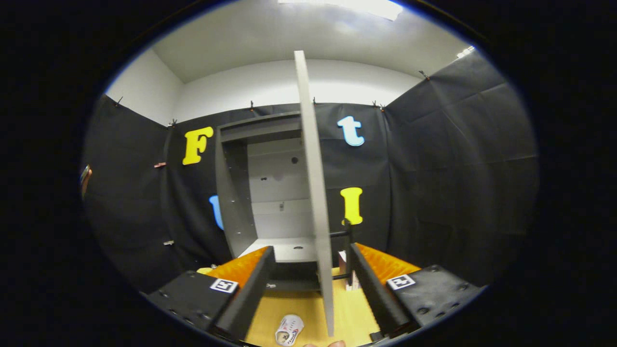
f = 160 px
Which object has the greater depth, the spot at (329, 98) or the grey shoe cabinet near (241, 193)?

The spot at (329, 98).

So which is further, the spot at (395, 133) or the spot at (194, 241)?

The spot at (395, 133).

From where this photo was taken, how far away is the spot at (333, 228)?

1033 millimetres.

